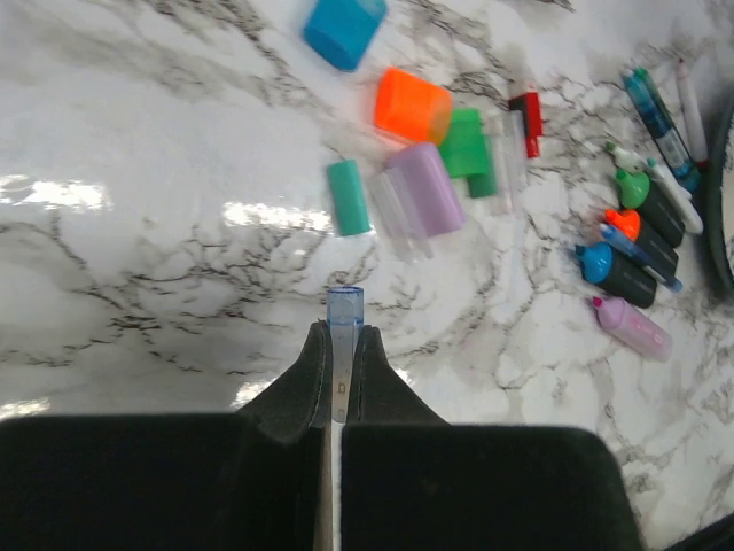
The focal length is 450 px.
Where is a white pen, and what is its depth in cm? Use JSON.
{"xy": [692, 115], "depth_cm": 34.8}
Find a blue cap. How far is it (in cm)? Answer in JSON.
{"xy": [598, 257], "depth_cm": 27.0}
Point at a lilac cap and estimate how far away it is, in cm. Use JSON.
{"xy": [419, 161], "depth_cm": 18.8}
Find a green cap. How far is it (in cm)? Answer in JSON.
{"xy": [345, 183], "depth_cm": 18.3}
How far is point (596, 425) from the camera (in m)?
0.302
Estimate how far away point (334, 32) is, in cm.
17.1
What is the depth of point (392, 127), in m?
0.193
